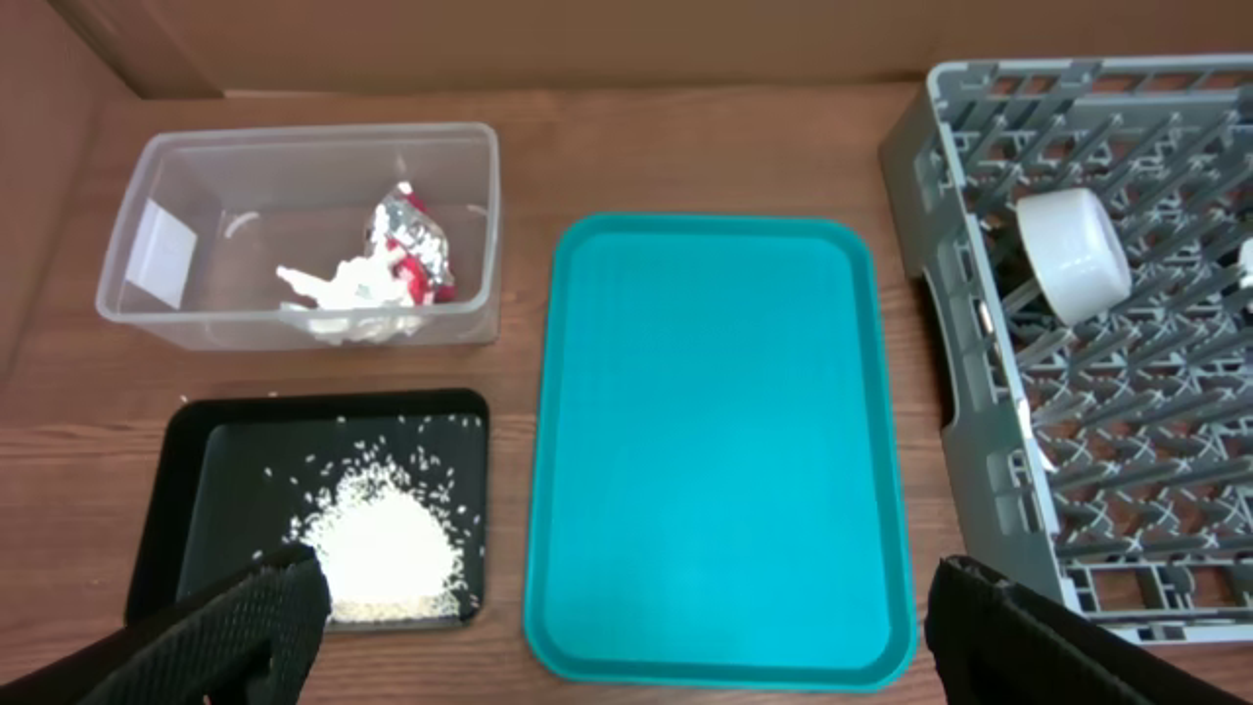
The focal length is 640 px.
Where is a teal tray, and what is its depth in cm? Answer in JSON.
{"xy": [719, 559], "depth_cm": 52.1}
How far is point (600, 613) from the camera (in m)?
0.505
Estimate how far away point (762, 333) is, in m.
0.594
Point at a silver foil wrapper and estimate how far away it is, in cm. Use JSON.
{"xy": [402, 224], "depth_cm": 59.1}
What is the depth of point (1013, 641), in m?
0.075
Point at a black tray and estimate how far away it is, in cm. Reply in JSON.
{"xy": [224, 508], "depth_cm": 53.8}
